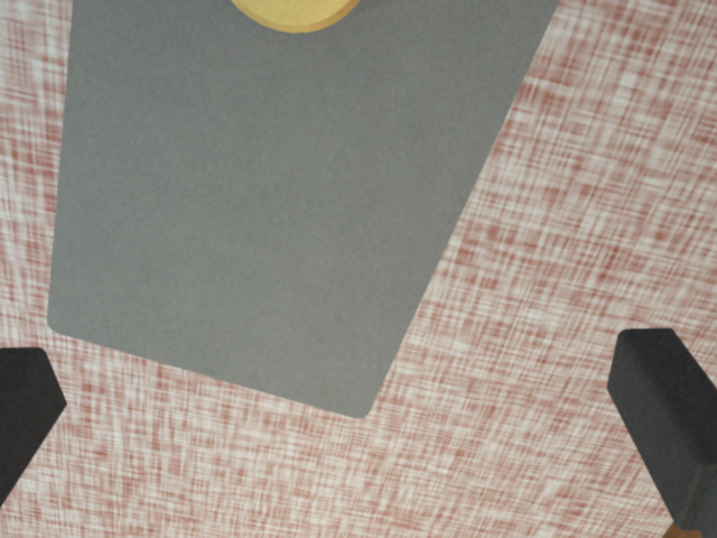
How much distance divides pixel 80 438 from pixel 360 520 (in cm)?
25.4

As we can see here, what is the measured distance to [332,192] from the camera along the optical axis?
1.216 ft

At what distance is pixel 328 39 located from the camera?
1.070 feet

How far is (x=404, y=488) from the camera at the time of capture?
0.502 metres

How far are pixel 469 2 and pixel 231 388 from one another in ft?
1.059

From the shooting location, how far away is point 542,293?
399 millimetres

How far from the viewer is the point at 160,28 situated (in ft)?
1.080

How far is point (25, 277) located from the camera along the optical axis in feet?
1.372

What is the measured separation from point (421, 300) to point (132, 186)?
0.682ft

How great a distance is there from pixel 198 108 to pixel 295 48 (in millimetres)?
69

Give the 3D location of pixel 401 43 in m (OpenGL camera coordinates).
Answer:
(0.025, 0.127, -0.325)

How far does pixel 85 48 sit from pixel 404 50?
184 millimetres

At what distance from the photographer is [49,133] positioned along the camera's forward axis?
365 millimetres

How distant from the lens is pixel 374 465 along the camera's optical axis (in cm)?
49.0

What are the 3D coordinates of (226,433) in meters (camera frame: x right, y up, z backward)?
(-0.109, -0.136, -0.482)

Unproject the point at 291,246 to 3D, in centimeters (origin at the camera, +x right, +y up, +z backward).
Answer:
(-4.5, 1.5, -39.1)

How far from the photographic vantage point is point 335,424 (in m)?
0.470
